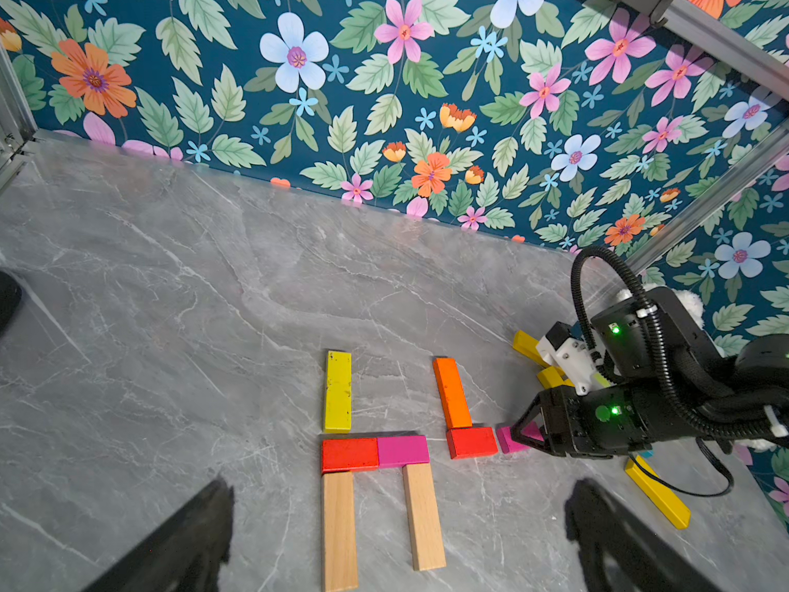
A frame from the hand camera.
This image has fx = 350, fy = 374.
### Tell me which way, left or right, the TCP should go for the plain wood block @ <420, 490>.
Right.

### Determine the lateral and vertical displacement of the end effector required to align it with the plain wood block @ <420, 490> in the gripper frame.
12 millimetres to the right; 251 millimetres down.

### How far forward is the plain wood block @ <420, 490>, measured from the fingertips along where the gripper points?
184 millimetres.

